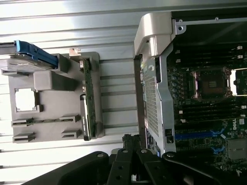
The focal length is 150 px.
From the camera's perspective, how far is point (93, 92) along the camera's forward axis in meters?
0.345

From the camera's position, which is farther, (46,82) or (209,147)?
(209,147)

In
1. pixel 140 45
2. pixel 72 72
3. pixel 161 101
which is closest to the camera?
pixel 161 101

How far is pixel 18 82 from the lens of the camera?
0.360m

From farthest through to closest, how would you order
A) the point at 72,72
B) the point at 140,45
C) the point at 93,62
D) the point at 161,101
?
the point at 72,72, the point at 93,62, the point at 140,45, the point at 161,101

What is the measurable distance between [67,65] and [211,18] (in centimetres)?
29.9

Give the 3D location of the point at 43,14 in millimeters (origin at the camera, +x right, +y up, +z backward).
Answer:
(-194, 196, -367)

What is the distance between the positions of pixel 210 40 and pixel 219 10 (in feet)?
0.429

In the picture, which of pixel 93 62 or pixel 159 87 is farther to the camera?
pixel 93 62

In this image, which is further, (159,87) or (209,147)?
(209,147)

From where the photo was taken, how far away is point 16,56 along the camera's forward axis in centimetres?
22.2

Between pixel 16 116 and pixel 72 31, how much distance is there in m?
0.244

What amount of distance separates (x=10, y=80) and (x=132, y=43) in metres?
0.308

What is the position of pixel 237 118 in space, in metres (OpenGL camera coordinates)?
(0.272, -0.058, -0.358)

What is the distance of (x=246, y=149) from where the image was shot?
35.6 cm

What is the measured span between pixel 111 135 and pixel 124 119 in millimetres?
49

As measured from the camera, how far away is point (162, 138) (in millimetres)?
211

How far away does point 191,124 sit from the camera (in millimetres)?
354

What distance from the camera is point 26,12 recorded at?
1.203ft

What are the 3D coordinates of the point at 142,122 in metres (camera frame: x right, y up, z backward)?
(0.047, -0.066, -0.357)

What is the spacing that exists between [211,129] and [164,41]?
0.871 feet

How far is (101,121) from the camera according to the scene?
0.366m

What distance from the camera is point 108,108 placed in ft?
1.219
